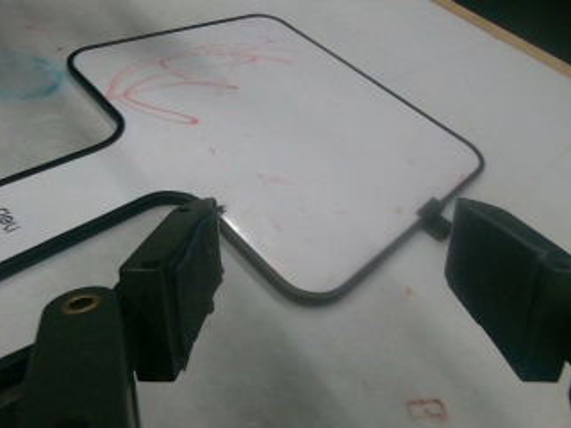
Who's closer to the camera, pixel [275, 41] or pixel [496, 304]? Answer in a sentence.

Pixel [275, 41] and pixel [496, 304] differ in depth, and the closer of them is pixel [496, 304].

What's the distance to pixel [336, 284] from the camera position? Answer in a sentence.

The distance between the lens and pixel [336, 284] is 152 mm.

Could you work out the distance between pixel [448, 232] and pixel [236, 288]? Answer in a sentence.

Going straight from pixel [448, 232] to pixel [236, 288] covers 104 mm.

